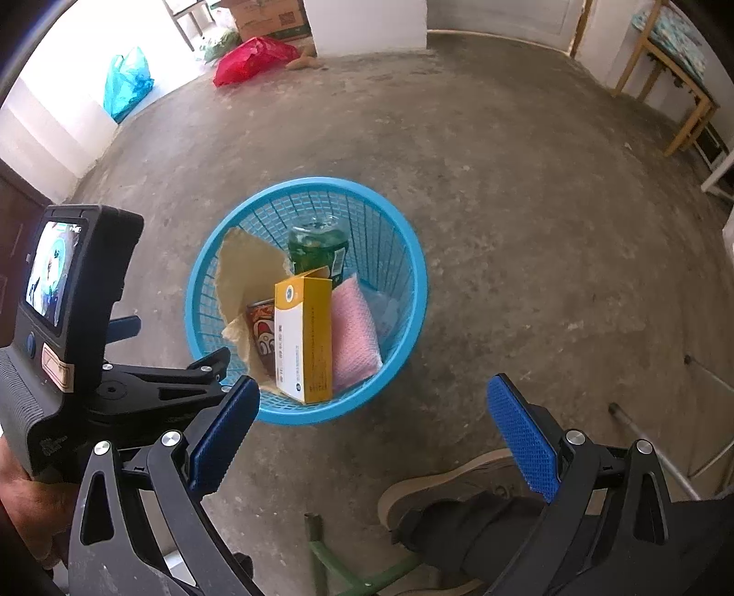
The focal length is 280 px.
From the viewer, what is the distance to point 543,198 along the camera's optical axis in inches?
19.07

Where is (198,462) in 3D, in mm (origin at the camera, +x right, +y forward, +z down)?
(-50, 61, 47)

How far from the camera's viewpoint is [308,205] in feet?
1.017

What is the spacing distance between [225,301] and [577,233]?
0.634 metres

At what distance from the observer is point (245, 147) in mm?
612

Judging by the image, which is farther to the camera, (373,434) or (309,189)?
(373,434)

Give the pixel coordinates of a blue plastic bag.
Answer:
[126,83]

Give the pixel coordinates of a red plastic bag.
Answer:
(250, 60)

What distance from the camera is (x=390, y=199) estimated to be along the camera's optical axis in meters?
0.514

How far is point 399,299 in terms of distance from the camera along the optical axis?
0.313 m

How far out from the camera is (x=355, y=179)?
537mm

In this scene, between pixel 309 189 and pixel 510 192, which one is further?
pixel 510 192

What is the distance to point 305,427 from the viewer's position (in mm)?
416

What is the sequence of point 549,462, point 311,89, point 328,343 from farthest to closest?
point 311,89, point 328,343, point 549,462

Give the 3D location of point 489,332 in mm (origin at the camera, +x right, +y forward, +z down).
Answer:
(194, 428, 47)

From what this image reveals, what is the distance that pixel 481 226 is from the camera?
1.574 feet

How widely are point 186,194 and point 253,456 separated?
2.147 feet

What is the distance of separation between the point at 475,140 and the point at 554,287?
1.236ft

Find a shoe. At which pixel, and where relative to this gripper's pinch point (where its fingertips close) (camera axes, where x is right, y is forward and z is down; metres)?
[450,491], offset (0.108, 0.184, 0.222)

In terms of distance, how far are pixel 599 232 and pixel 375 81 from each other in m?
0.722
